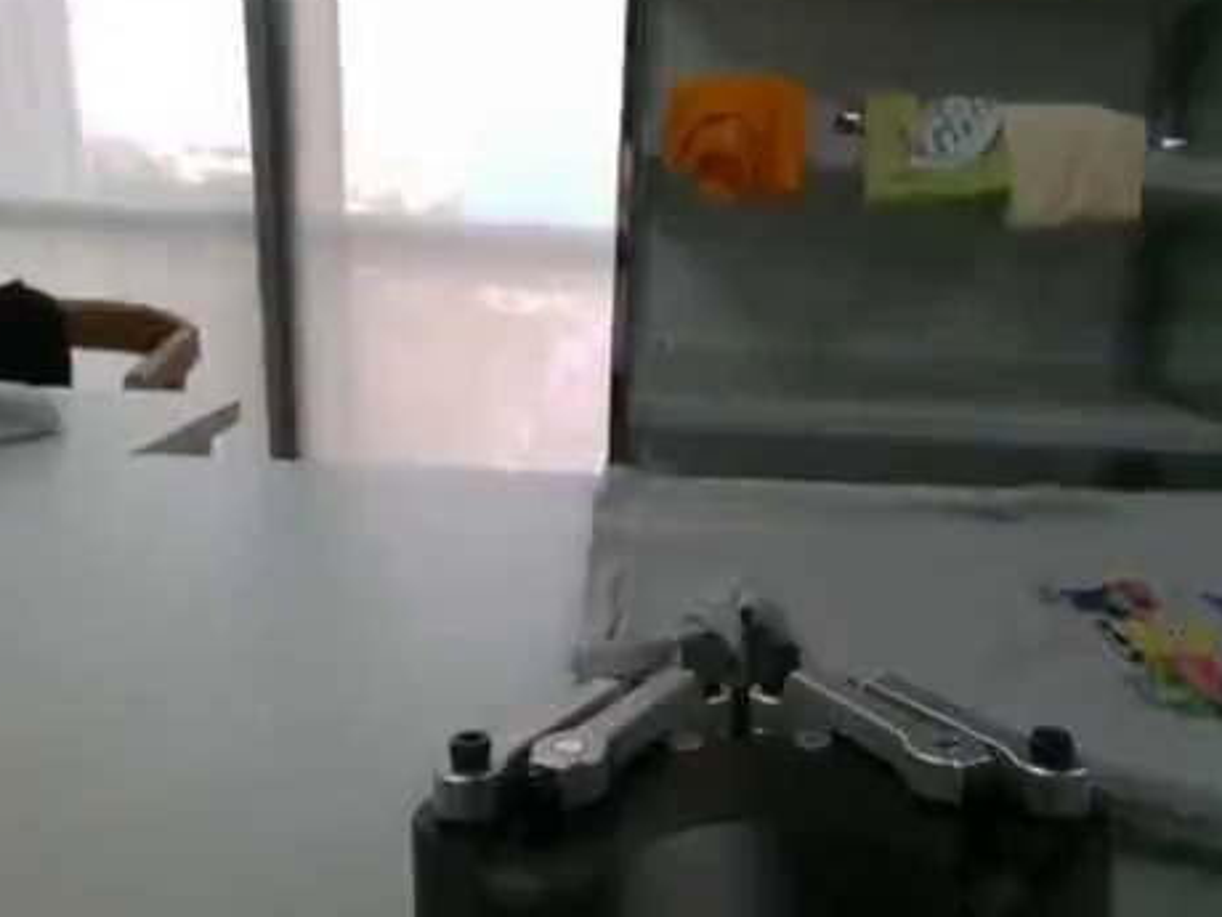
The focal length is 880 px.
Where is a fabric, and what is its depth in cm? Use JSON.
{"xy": [1077, 144], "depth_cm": 115.3}
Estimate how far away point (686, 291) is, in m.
1.537
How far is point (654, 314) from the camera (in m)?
1.545
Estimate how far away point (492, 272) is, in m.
1.738
